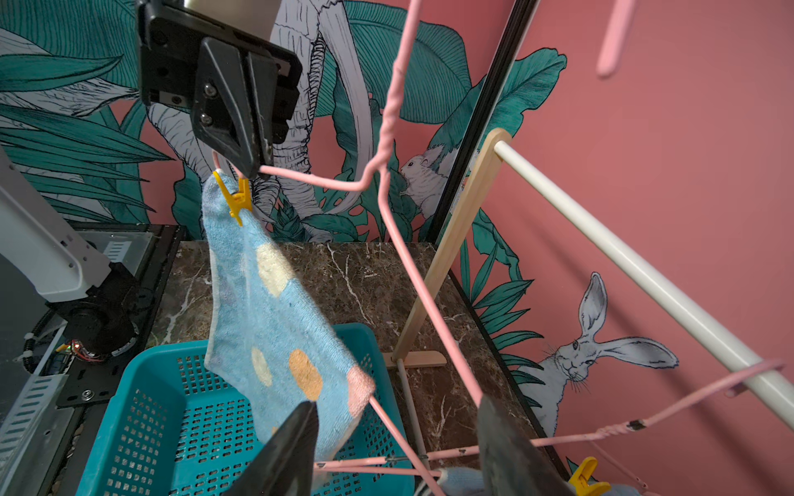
Operator: In the camera view, is neither 'the gripper is left of the yellow clothespin at (232,195)' nor 'the yellow clothespin at (232,195) is right of the gripper' false?
Robot: no
Operator: Annotating this image, I draw a line starting at the yellow clothespin at (232,195) and ending at the gripper. Does it head left or right?
Robot: right
